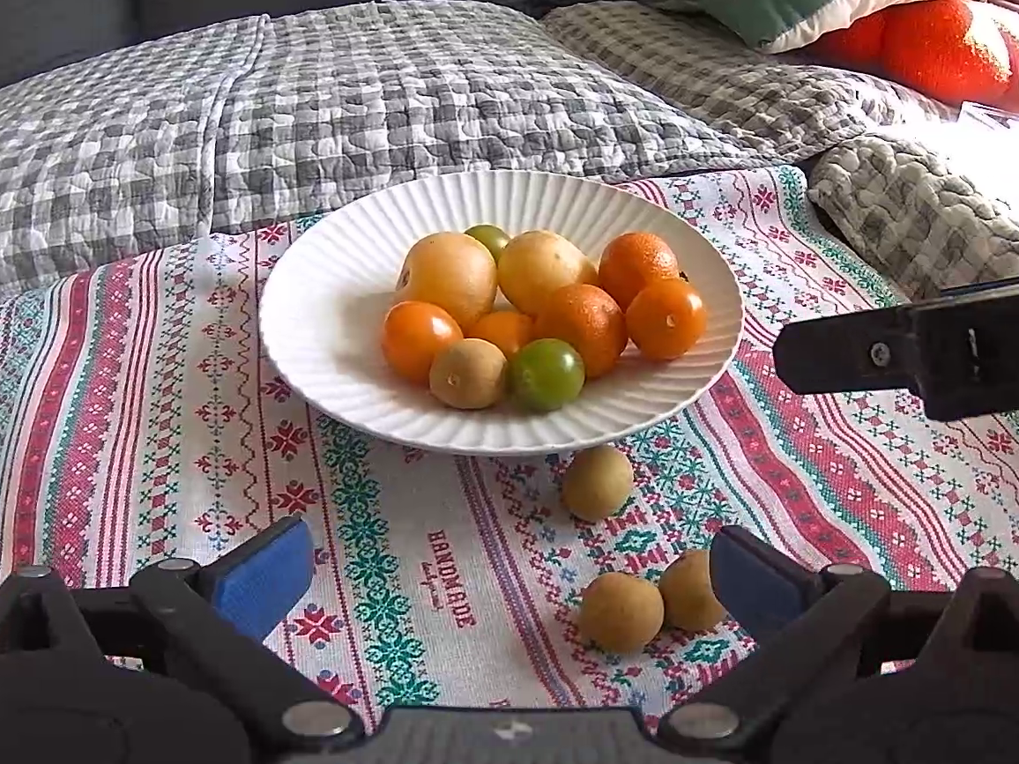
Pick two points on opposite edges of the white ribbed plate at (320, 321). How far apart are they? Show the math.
Physical size ≈ 20.6 cm
Edges: (259, 314), (747, 314)
Size in pixels = 747 − 259 = 488 px
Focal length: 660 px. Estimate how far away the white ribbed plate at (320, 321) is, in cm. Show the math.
Distance = focal length × physical size ÷ size in pixels = 660 × 20.6 ÷ 488 = 27.9 cm
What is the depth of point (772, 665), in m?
0.07
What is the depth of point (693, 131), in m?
0.42
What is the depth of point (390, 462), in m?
0.25
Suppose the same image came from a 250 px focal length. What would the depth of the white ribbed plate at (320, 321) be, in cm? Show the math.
Distance = focal length × physical size ÷ size in pixels = 250 × 20.6 ÷ 488 = 10.6 cm
